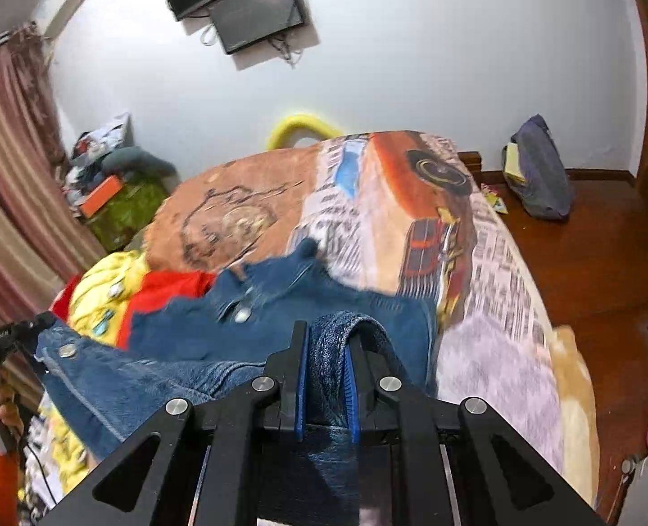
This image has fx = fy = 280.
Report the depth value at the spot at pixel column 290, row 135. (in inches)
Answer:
48.9 in
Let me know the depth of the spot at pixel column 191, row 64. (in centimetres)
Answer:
99.6 cm
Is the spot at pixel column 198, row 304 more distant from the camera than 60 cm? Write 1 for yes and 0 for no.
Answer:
0
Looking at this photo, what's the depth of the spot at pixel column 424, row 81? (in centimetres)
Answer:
96.8 cm
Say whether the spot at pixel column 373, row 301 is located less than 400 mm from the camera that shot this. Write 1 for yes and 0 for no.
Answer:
1
